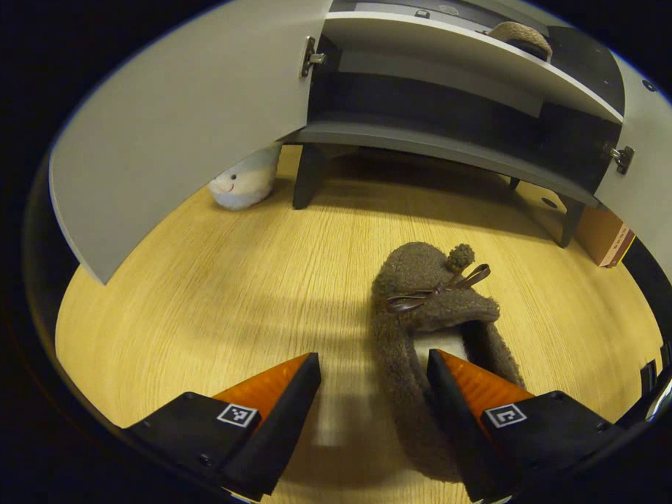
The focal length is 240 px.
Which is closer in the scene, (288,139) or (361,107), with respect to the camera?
(288,139)

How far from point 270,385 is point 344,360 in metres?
0.082

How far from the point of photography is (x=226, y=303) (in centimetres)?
21.4

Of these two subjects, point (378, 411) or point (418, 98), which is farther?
point (418, 98)

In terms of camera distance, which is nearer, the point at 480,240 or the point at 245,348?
the point at 245,348

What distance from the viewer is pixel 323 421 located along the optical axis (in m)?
0.132

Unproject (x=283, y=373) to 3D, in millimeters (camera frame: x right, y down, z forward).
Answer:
(-35, 82, 121)

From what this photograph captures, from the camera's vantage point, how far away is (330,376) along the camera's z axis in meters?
0.162

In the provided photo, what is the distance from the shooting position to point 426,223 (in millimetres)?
311

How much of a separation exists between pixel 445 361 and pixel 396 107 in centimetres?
52.6

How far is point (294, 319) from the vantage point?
20.3cm

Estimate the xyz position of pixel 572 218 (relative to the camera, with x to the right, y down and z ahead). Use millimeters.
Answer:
(398, -69, 240)

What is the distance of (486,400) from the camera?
0.231 feet

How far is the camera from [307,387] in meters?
0.120

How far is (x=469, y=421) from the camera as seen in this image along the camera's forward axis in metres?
0.059

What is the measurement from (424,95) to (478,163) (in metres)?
0.299

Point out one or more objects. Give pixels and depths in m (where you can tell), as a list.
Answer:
- shoe cabinet [434,139]: 0.255 m
- floor [215,282]: 0.234 m
- brown shoe [430,333]
